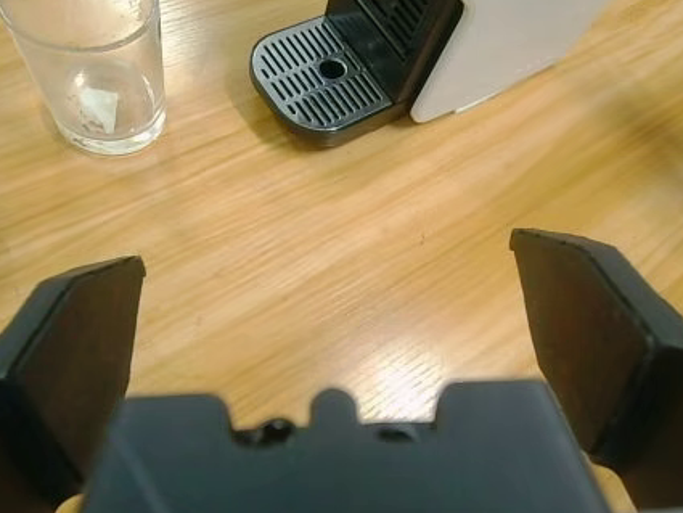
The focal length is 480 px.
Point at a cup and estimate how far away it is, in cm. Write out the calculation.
Position in the image: (77, 5)
Edge pixels: (33, 75), (159, 11)
Size in pixels = √((159 − 33)² + (75 − 11)²) = 141 px
Physical size ≈ 7.0 cm
Depth = focal length × physical size ÷ size in pixels = 480 × 7.0 ÷ 141 = 23.8 cm
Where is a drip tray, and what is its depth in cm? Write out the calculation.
Position in the image: (310, 76)
Edge pixels: (275, 33), (356, 134)
Size in pixels = √((356 − 275)² + (134 − 33)²) = 129 px
Physical size ≈ 8.7 cm
Depth = focal length × physical size ÷ size in pixels = 480 × 8.7 ÷ 129 = 32.4 cm
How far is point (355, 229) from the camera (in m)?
0.31
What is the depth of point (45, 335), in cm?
8.0
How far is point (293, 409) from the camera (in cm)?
26.3
